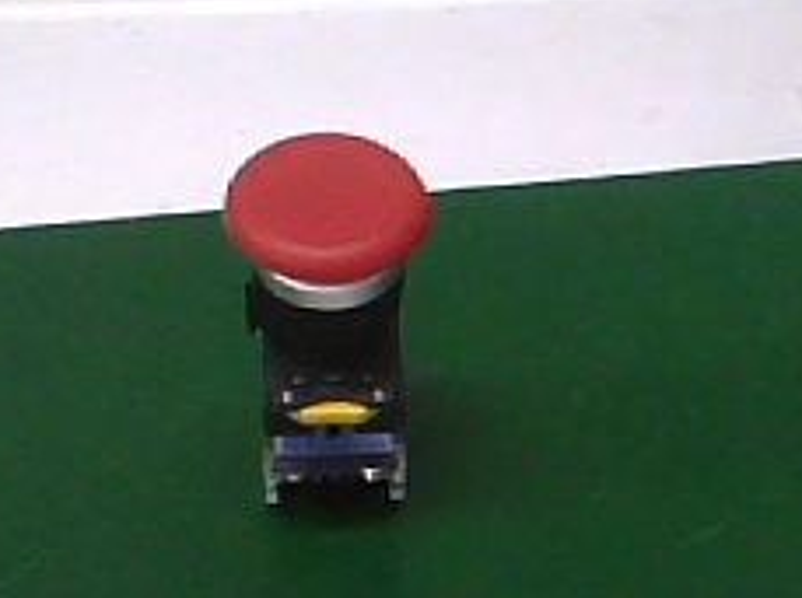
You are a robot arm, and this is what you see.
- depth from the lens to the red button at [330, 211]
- The depth of the red button at [330, 211] is 30.3 cm.
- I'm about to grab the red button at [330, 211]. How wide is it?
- The red button at [330, 211] measures 3.6 cm across.
